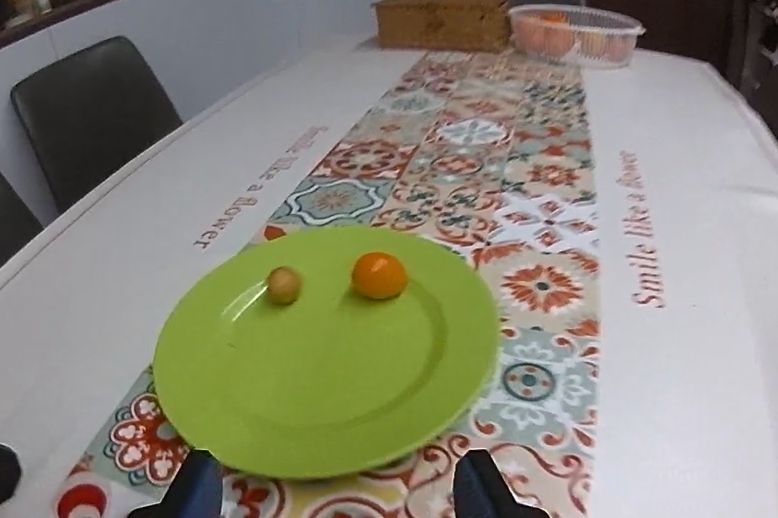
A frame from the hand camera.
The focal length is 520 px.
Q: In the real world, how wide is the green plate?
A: Looks like 215 mm.
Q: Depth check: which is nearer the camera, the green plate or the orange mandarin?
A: It looks like the green plate is nearer.
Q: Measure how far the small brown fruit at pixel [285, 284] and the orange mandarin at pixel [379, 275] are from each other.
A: ~65 mm
